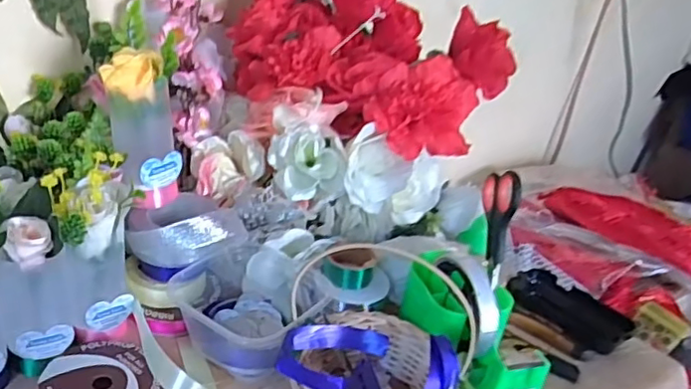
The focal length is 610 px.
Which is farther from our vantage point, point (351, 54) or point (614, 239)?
point (614, 239)

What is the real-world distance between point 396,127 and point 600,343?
0.263 metres

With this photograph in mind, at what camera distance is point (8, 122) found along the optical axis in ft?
1.794

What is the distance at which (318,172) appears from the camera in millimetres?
583

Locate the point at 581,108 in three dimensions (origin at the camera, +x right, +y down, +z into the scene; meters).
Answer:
(0.461, -0.166, 1.346)

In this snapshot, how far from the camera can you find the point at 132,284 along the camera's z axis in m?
0.522

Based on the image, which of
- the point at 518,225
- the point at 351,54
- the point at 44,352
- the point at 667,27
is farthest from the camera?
the point at 667,27

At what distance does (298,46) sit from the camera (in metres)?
0.605

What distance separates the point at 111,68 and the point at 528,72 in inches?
36.94

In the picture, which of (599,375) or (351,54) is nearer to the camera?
(599,375)

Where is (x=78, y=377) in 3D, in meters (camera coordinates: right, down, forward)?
(-0.210, 0.144, 0.439)

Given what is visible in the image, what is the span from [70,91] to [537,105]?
0.951 metres

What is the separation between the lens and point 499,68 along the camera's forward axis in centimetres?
63.3

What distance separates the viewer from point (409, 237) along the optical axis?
0.600 metres

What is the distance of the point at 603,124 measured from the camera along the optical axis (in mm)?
1312

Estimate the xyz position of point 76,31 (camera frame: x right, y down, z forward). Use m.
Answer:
(-0.261, -0.158, 0.567)

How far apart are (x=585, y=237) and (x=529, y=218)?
3.39 inches

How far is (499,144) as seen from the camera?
1288mm

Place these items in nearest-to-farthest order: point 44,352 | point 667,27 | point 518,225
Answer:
point 44,352, point 518,225, point 667,27

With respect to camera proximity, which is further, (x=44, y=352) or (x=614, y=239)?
(x=614, y=239)

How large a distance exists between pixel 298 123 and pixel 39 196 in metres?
0.244

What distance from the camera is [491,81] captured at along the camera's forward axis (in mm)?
641

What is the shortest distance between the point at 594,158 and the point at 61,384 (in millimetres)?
1170
